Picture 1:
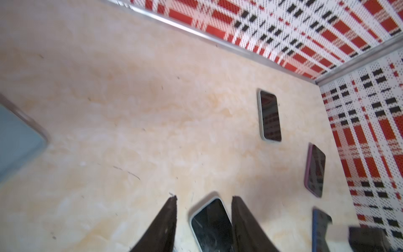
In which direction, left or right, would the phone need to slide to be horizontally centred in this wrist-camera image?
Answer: left
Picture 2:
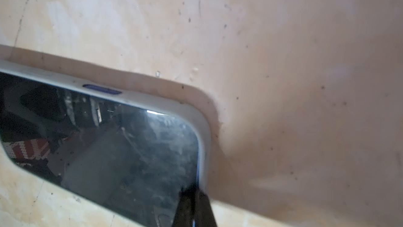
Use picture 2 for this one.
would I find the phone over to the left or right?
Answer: left
